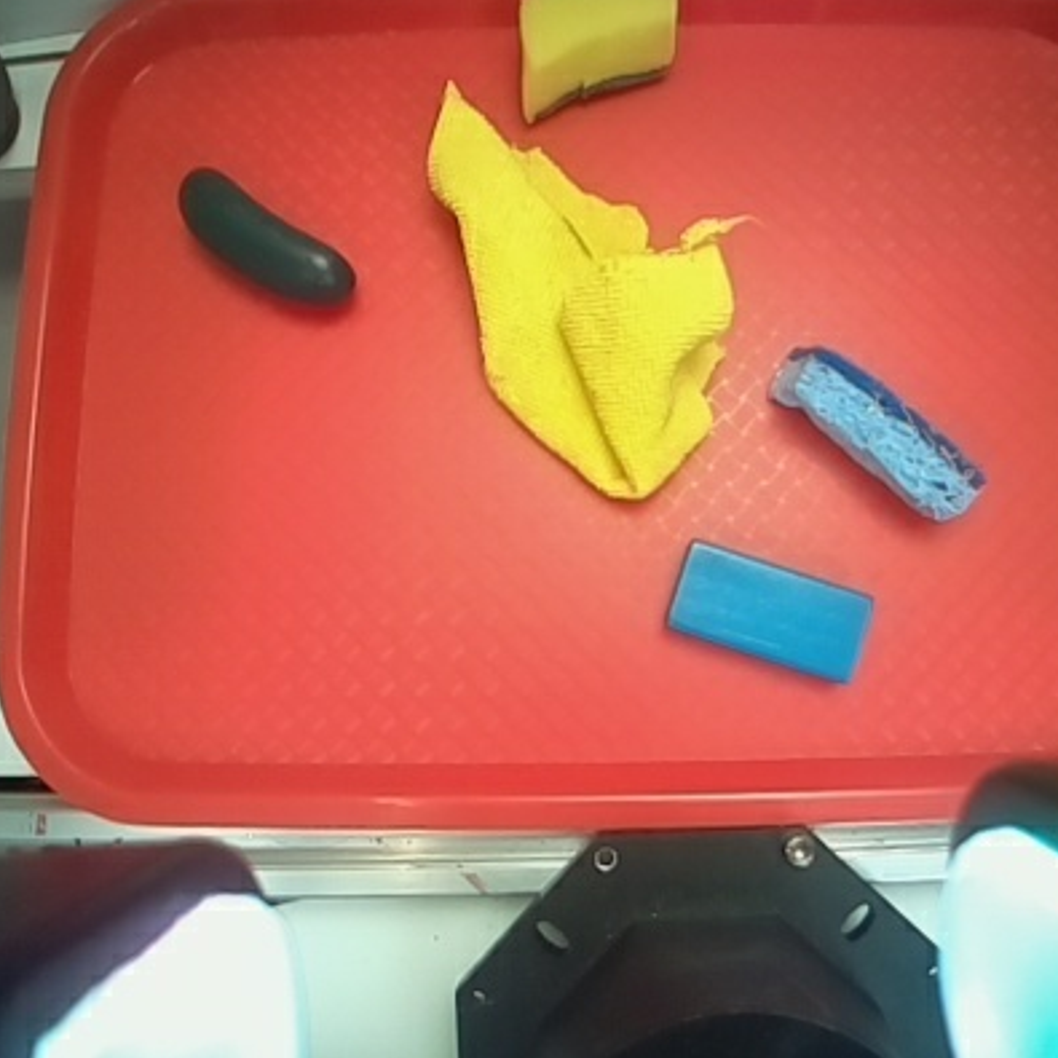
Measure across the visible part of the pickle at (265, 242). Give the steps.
True size ≈ 2.2 cm
Opposite edges: (242, 276), (280, 221)
Size in the image = sqrt((280 - 242)^2 + (276 - 221)^2) = 67 px
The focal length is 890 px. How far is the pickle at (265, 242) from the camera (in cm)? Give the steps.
Distance = focal length * true size / size in the image = 890 * 2.2 / 67 = 29.2 cm
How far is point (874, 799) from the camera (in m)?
0.261
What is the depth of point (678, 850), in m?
0.260
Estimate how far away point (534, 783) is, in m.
0.266
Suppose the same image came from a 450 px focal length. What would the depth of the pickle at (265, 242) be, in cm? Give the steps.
Distance = focal length * true size / size in the image = 450 * 2.2 / 67 = 14.8 cm
